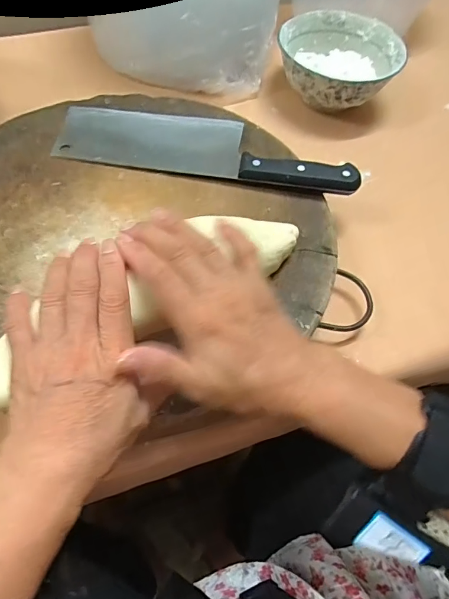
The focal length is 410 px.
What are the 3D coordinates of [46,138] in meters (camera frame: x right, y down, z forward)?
(-0.180, -0.163, 0.417)

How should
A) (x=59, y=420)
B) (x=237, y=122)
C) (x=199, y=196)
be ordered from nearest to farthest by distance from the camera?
(x=59, y=420) → (x=199, y=196) → (x=237, y=122)

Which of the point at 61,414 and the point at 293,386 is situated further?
the point at 293,386

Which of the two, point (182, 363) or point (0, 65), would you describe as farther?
point (0, 65)

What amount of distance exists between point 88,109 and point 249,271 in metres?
0.28

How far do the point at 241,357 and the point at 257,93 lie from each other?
0.42m

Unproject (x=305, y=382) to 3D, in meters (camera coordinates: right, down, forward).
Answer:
(0.048, 0.050, 0.245)

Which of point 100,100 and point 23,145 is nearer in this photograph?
point 23,145

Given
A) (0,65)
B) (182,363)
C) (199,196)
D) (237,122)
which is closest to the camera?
(182,363)

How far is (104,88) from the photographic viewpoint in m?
0.52

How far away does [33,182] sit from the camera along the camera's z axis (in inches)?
14.74

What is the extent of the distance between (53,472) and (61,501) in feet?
0.05

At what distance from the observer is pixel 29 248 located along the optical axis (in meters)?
0.34

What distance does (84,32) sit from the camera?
543 millimetres

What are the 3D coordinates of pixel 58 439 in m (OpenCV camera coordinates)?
(-0.087, 0.073, 0.209)

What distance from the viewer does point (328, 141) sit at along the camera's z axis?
0.51 metres

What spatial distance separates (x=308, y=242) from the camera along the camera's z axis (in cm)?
36.7

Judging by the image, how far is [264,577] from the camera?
33.3cm

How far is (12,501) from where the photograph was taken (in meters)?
0.19

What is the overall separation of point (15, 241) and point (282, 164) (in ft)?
0.81

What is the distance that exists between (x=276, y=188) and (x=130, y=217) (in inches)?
5.56

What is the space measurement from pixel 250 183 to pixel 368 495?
0.918ft

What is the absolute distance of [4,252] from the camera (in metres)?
0.33
